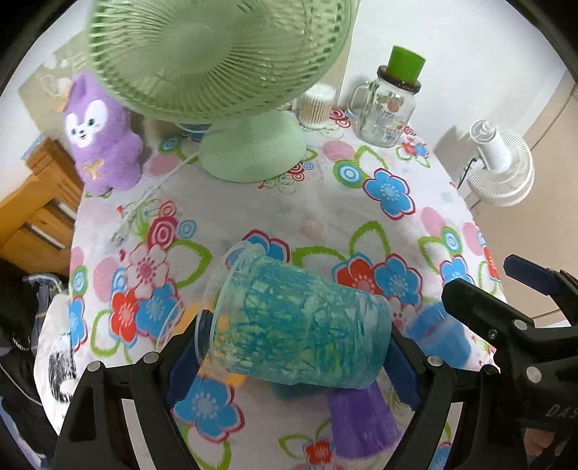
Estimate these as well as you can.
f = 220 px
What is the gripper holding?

The gripper is holding a clear cup or jar with a teal section.

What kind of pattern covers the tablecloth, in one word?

Floral

depth of pixel (260,62)
Use inches. Digits only.

4.4

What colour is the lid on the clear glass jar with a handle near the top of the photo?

Green

Which one is more in the foreground, pixel (366,422) or pixel (357,346)?

pixel (357,346)

Verify: the green desk fan at pixel (231,72) has smaller depth from the camera than the flowered tablecloth at pixel (324,203).

yes

